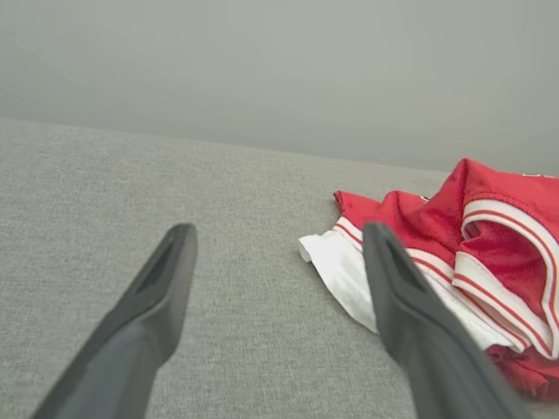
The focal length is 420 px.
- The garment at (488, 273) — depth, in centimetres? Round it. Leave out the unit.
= 27
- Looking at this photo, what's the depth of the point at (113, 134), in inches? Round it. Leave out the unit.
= 17
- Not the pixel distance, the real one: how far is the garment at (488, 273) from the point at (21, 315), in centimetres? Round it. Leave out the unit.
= 28
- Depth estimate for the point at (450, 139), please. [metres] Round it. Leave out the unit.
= 0.75
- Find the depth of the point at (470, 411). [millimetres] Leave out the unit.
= 62
